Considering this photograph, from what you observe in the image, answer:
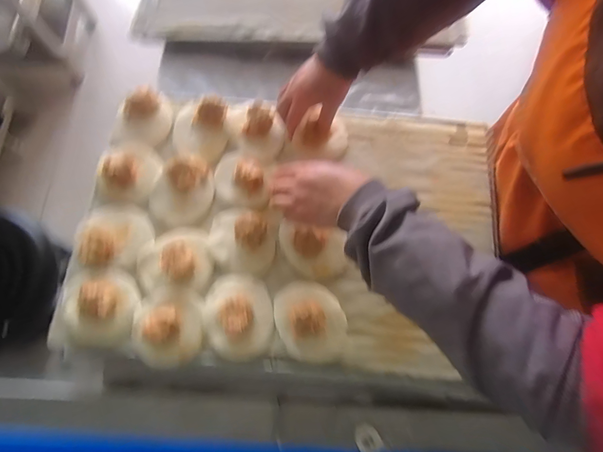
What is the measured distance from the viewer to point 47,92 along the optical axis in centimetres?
149.4

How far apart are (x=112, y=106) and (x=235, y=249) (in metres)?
1.713

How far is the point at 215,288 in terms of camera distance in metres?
0.472

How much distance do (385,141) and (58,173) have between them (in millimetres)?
1711

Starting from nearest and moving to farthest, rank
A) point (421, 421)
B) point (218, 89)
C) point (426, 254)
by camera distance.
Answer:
point (426, 254)
point (421, 421)
point (218, 89)

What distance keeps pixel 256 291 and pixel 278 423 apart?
0.562ft

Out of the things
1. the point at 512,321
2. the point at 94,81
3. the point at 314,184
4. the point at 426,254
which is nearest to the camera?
the point at 512,321

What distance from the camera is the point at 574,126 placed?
24.1 centimetres

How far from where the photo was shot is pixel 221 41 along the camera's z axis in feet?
2.155

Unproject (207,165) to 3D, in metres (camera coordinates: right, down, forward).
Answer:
(-0.144, -0.092, 0.525)

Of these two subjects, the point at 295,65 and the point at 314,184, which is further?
the point at 295,65

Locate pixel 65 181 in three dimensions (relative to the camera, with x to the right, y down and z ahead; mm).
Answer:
(-1156, -219, 1689)

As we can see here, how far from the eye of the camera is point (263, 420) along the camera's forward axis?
1.460ft

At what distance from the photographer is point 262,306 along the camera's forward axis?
1.505 feet

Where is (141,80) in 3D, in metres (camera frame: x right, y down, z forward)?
(-0.875, -0.795, 1.882)

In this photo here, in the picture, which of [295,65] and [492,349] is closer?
[492,349]

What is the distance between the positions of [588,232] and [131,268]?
1.675ft

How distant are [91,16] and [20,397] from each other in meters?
1.843

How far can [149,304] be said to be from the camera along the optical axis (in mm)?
461

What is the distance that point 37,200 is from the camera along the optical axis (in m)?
1.583

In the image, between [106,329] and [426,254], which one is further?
[106,329]

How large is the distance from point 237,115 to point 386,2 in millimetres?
269

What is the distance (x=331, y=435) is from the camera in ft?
1.449
